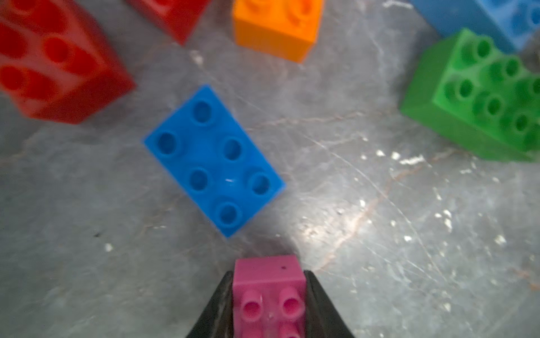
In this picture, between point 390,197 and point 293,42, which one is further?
point 390,197

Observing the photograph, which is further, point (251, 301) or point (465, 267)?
point (465, 267)

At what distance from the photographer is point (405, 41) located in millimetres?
96

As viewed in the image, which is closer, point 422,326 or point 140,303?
point 140,303

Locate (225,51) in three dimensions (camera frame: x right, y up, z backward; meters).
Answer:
(-0.019, 0.051, -0.087)

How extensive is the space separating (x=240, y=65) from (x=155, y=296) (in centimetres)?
11.3

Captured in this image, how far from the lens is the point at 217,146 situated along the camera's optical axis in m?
0.072

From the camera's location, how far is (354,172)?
100 mm

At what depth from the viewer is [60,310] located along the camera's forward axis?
0.293 ft

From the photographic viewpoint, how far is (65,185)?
0.084 m

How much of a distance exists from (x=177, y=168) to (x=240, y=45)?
0.060 meters

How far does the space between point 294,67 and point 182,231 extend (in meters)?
0.092

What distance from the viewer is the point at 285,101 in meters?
0.092

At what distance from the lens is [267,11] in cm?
7.0

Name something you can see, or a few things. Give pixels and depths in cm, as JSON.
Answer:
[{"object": "pink brick", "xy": [269, 268], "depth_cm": 8.7}, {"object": "blue brick", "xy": [213, 159], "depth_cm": 7.3}]

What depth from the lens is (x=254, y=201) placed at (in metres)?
0.076

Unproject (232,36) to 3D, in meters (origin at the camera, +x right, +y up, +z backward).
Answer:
(-0.016, 0.058, -0.086)
